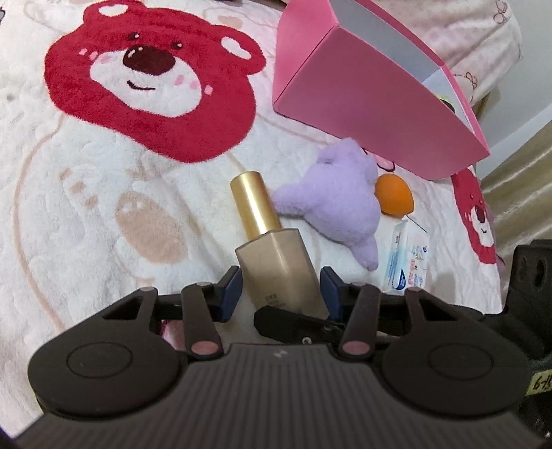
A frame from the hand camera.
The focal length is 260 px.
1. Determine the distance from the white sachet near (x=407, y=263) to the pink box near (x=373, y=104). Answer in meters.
0.152 m.
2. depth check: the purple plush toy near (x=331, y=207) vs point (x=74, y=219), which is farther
The purple plush toy near (x=331, y=207).
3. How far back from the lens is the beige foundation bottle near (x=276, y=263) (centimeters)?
15.1 cm.
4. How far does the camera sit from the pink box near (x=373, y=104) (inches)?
8.5 in.
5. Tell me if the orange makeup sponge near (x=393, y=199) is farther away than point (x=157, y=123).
Yes.
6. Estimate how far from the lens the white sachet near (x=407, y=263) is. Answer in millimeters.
220 mm.
